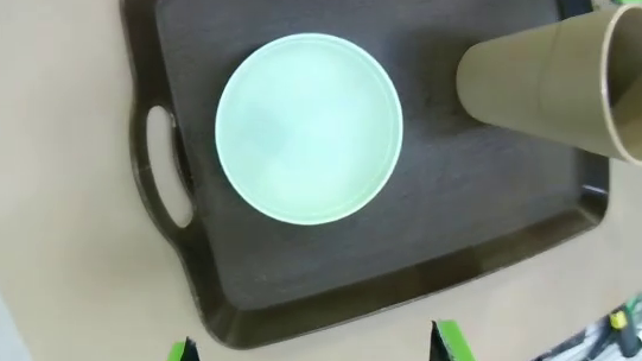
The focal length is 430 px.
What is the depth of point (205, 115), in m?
0.288
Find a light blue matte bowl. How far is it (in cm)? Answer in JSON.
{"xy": [309, 115], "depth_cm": 28.9}
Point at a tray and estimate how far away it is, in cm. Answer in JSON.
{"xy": [478, 197], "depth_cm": 36.7}
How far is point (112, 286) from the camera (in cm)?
29.5
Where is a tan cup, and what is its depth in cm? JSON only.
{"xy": [589, 82], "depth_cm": 17.9}
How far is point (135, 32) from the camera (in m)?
0.263
